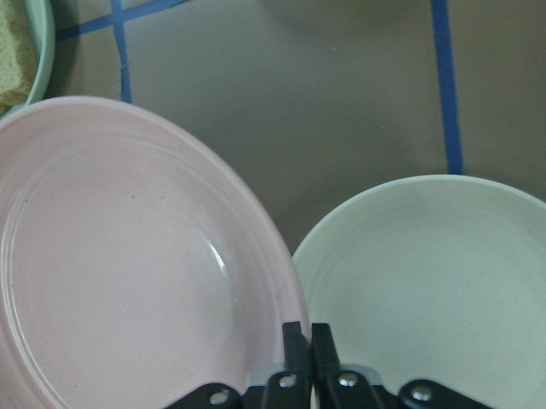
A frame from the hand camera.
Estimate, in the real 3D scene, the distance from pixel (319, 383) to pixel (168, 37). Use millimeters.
about 289 mm
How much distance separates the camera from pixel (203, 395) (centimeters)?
about 10 cm
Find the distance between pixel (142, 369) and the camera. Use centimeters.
about 20 cm
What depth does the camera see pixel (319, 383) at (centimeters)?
about 12 cm
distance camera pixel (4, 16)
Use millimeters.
about 334 mm
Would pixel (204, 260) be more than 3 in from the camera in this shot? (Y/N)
Y
